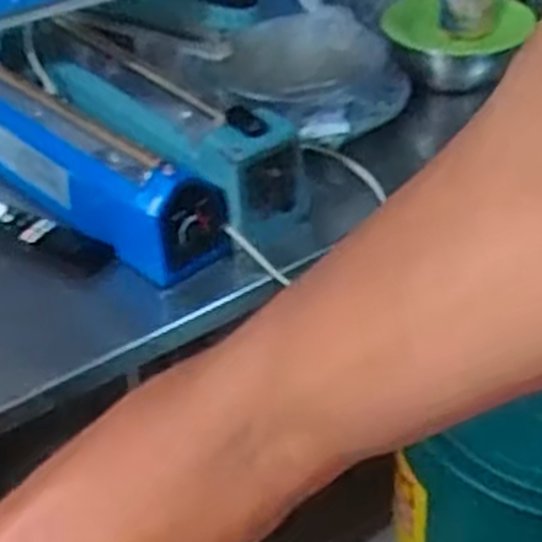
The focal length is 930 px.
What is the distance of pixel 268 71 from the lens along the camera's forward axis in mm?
852

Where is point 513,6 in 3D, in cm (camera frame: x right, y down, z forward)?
(24.3, -26.5, 99.9)

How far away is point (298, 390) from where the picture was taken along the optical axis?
31.3 cm

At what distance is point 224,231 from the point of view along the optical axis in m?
0.770

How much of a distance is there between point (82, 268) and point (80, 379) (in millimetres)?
117

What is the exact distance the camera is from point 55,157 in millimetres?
819

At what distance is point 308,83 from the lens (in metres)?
0.883

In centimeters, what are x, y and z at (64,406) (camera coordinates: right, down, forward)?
(-15.6, 10.2, 68.7)

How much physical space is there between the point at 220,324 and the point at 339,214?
0.596 ft

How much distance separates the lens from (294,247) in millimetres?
788

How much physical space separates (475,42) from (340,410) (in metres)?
0.720

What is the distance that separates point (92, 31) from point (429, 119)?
34.2 centimetres

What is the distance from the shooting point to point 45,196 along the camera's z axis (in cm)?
83.6

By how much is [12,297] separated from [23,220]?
9.8cm

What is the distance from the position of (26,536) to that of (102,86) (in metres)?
0.616

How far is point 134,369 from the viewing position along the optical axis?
0.709 meters

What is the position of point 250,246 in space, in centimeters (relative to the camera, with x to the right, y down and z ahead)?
(-1.8, -2.0, 77.9)

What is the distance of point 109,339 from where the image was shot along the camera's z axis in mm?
719
